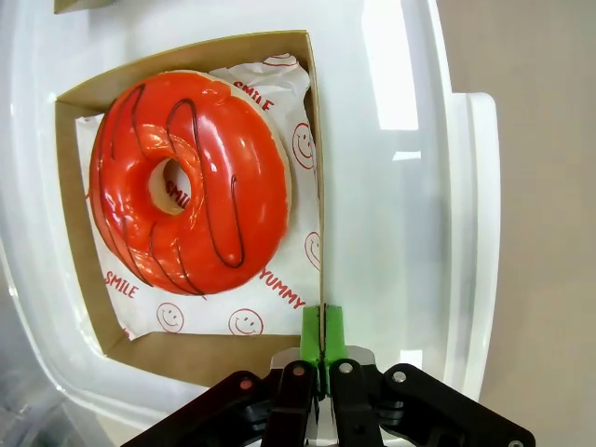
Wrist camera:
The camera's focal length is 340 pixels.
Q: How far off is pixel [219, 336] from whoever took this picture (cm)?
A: 17.1
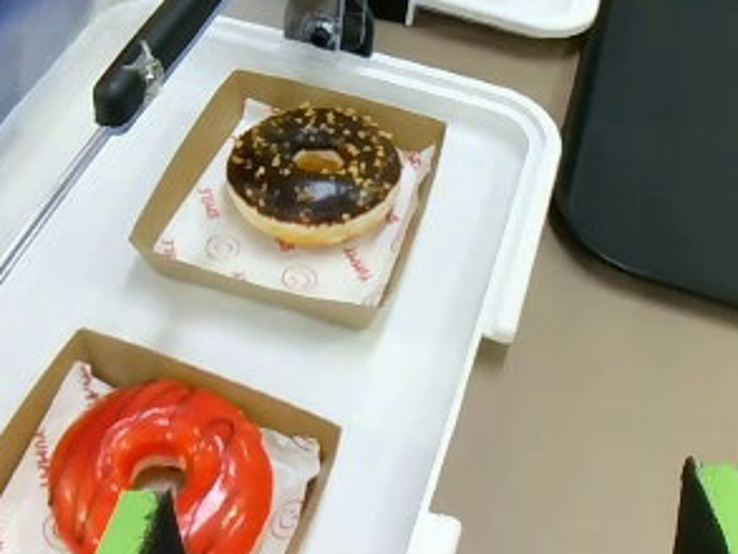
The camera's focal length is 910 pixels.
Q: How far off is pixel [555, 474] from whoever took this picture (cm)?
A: 41.7
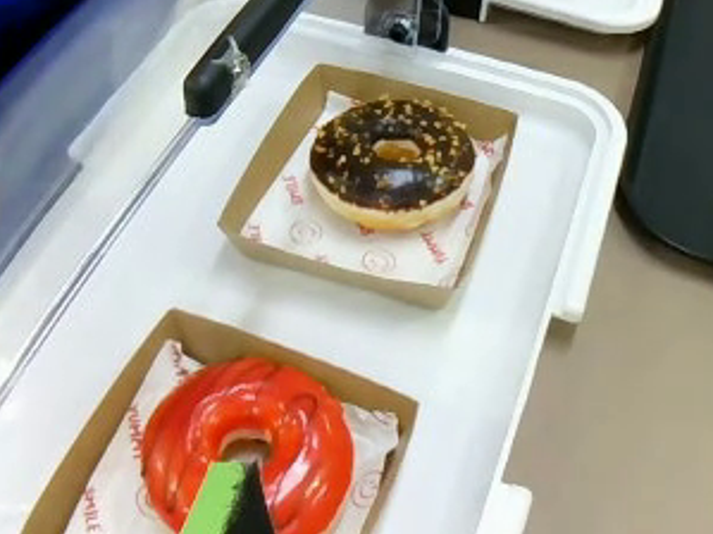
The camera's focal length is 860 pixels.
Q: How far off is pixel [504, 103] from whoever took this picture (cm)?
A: 53.8
